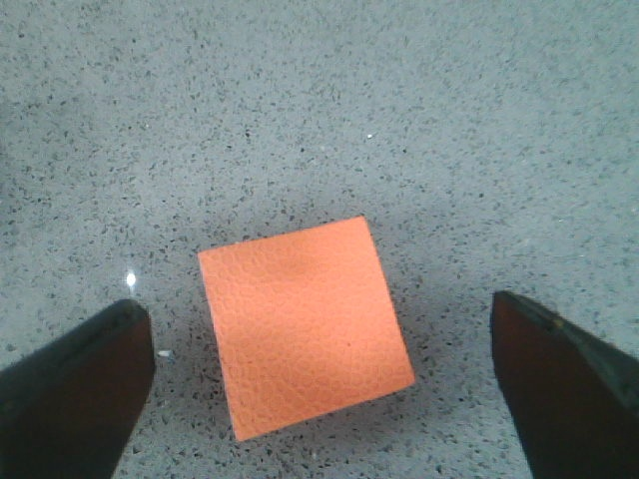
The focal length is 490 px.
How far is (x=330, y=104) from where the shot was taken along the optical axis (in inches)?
10.48

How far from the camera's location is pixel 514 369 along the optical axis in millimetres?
94

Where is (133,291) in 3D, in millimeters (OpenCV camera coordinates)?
(-82, 33, 215)

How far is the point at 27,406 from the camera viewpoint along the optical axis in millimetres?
63

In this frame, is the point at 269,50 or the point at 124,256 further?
the point at 269,50

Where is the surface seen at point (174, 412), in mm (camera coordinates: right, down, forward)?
(-59, 79, 199)

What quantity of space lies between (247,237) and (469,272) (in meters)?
0.11

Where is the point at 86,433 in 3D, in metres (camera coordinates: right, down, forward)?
(-0.036, 0.034, 0.077)

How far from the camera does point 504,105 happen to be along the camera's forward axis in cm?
28.1

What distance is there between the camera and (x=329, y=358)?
155mm

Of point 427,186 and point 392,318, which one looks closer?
point 392,318

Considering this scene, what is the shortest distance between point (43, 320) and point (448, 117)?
22.2 cm

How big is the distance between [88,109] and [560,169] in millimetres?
249

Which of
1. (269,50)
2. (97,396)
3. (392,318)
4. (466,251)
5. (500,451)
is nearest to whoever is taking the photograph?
(97,396)

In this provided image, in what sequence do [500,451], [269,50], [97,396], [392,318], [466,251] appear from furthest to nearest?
[269,50], [466,251], [500,451], [392,318], [97,396]

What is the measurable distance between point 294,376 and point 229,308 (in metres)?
0.03

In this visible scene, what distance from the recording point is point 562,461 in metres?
0.08

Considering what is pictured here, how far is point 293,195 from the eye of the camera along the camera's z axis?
0.24 metres

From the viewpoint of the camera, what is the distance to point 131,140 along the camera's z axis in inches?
9.55

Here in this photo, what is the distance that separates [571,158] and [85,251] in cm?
25.3

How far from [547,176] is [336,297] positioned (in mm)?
163

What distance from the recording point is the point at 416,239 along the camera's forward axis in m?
0.24

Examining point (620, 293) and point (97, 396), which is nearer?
point (97, 396)
